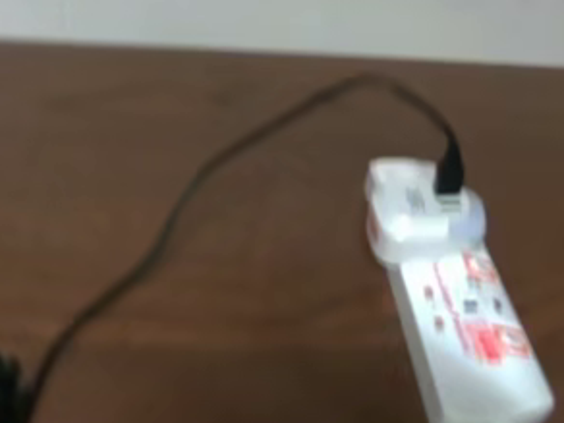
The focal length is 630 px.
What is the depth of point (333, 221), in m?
0.442
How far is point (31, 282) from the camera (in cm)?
37.4
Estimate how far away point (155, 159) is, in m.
0.475
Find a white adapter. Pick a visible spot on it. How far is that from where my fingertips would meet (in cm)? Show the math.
Where the fingertips would meet: at (313, 405), depth ≈ 9.5 cm
White adapter: at (485, 391), depth ≈ 31.9 cm
Forward = object depth - fingertip depth = 31.9 - 9.5 = 22.4 cm
Right of the fingertips ≈ 8.8 cm
Down from the fingertips ≈ 7.6 cm
Distance = √(forward² + right² + down²) = √(22.4² + 8.8² + 7.6²) = 25.2 cm
